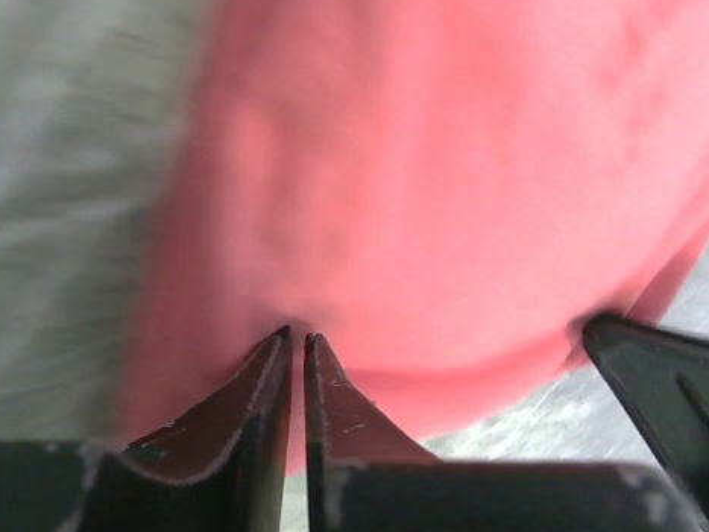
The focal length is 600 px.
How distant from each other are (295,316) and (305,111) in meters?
0.054

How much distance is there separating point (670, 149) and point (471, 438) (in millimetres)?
147

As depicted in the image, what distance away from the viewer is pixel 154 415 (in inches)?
5.47

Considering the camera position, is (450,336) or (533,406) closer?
(450,336)

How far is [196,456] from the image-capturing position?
0.073 m

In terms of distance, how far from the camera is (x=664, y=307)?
0.290 m

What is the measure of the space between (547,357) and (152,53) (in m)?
0.211

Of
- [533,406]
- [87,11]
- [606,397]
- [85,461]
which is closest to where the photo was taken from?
[85,461]

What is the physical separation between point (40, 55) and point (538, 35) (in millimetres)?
115

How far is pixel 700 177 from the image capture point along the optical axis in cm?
25.0

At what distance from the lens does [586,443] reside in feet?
1.373

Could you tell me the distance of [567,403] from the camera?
0.341 m

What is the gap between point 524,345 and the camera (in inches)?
9.35

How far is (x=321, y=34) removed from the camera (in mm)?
114

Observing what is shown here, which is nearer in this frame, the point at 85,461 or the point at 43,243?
the point at 85,461

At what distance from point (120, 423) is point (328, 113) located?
8.5 cm

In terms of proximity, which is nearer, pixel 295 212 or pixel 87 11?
pixel 87 11

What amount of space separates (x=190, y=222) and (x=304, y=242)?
30 mm

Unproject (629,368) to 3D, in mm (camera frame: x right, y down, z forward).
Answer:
(109, 41, 241)

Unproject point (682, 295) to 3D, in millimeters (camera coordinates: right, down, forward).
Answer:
(199, 18, 371)

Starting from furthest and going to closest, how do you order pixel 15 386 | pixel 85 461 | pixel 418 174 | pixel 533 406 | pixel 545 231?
pixel 533 406 > pixel 545 231 > pixel 418 174 > pixel 15 386 > pixel 85 461

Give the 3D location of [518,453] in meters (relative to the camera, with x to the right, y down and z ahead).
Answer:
(0.091, 0.105, 0.336)

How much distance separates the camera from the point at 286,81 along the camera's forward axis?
115 mm
